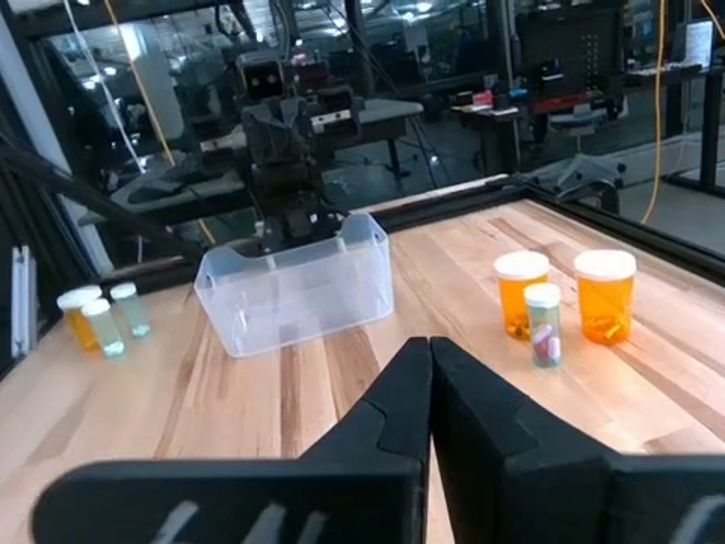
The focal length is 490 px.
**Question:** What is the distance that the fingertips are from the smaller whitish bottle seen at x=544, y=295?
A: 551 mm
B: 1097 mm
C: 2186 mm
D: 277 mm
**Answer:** D: 277 mm

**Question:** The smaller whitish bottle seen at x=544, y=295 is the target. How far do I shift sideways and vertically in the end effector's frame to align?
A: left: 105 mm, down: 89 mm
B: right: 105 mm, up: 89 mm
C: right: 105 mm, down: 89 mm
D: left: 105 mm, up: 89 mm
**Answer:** C: right: 105 mm, down: 89 mm

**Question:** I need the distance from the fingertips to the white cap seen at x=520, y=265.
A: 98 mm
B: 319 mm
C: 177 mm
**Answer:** B: 319 mm

